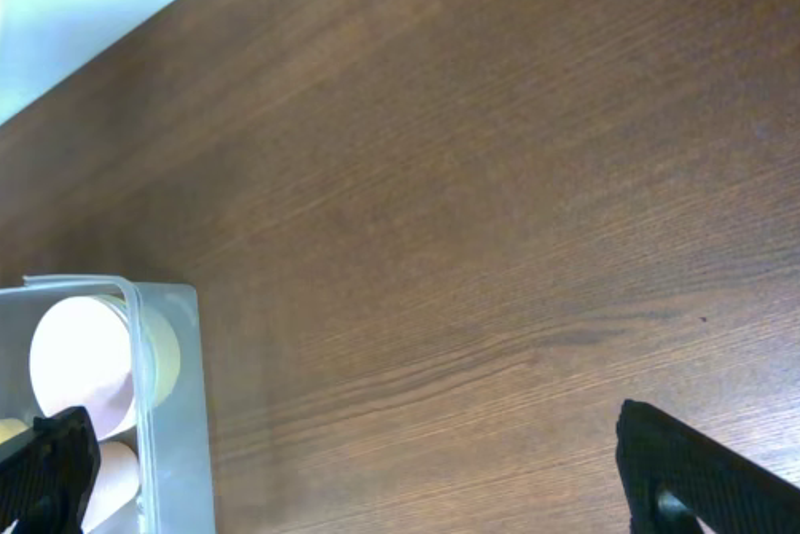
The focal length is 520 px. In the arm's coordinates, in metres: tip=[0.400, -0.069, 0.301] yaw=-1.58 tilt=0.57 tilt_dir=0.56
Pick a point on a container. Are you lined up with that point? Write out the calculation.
Container: at (169, 509)
Going straight down, the gripper lands at: (483, 310)
Error right in the image ≈ -0.238 m
Error up in the image ≈ -0.161 m
Image right, in the arm's axes = (cos(yaw), sin(yaw)) = (cos(-1.58), sin(-1.58)) = (-0.009, -1.000)
Image up, in the arm's axes = (-sin(yaw), cos(yaw)) = (1.000, -0.009)
Move = error right · image right + error up · image up = -0.238 · (-0.009, -1.000) + (-0.161) · (1.000, -0.009) = (-0.159, 0.239) m
Target = tip + move = (0.400, -0.069) + (-0.159, 0.239) = (0.241, 0.170) m
Length of the move = √((-0.159)² + 0.239²) = 0.287 m
Lined up (within 0.02 m)? 0.287 ≥ 0.02, so no
